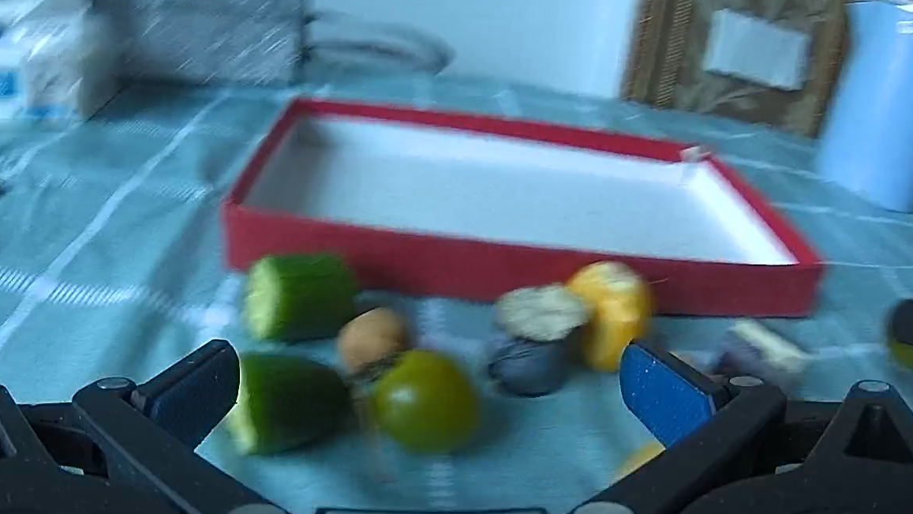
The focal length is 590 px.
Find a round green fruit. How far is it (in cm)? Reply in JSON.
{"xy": [427, 401], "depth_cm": 17.4}
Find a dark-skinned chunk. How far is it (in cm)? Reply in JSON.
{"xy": [537, 334], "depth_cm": 20.7}
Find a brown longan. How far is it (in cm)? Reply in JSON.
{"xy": [372, 338], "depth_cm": 20.6}
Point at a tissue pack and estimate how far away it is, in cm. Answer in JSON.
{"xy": [20, 73], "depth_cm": 35.9}
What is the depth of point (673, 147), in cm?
44.3
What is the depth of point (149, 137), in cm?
39.4
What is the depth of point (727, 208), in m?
0.391
